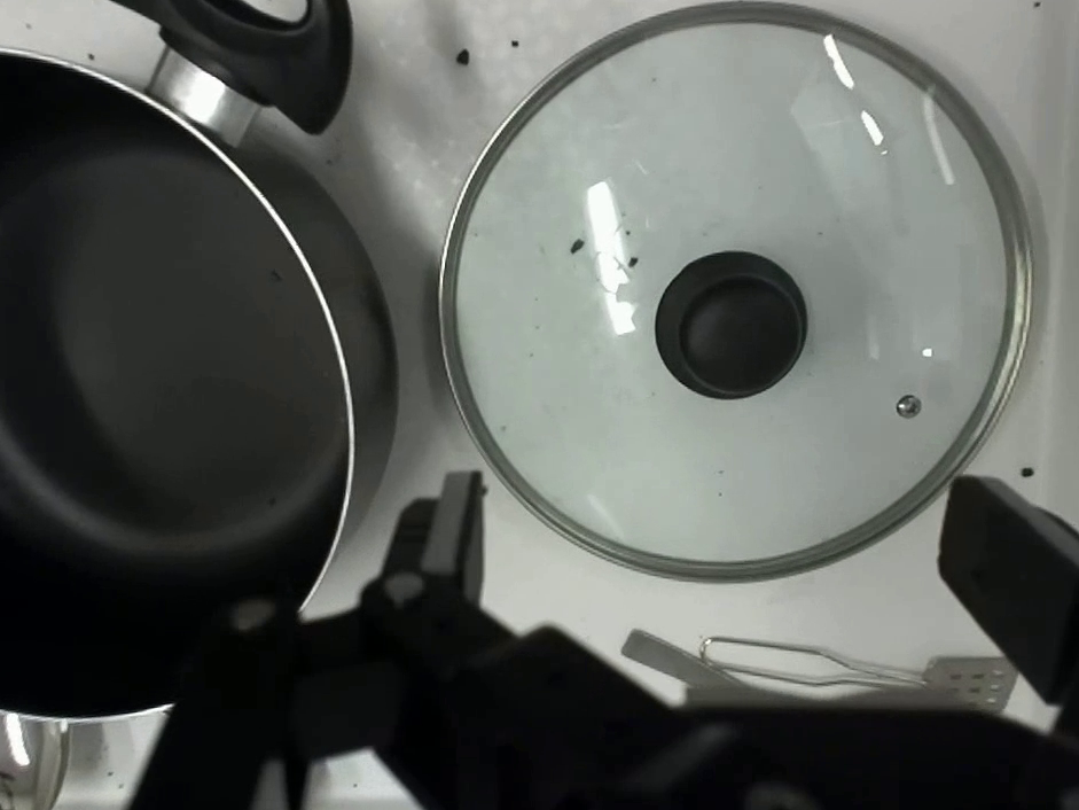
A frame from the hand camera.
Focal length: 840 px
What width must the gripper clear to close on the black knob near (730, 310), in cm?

5.9 cm.

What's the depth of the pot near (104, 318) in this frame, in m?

0.407 m.

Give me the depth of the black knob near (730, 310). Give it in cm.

32.9 cm.

